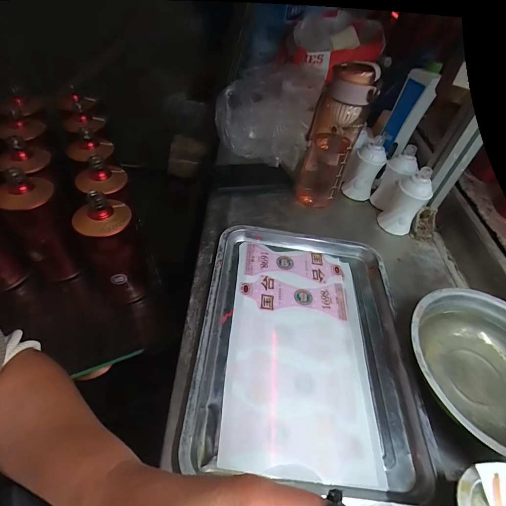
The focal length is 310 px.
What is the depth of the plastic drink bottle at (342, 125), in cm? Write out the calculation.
Edge pixels: (359, 61), (307, 205)
Real size ≈ 26.2 cm
Apparent size = √((359 - 307)² + (205 - 61)²) = 153 px
Depth = focal length × real size / apparent size = 310 × 26.2 / 153 = 53.1 cm
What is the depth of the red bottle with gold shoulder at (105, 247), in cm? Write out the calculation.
Edge pixels: (91, 190), (133, 302)
Real size ≈ 19.7 cm
Apparent size = √((133 - 91)² + (302 - 190)²) = 120 px
Depth = focal length × real size / apparent size = 310 × 19.7 / 120 = 50.9 cm
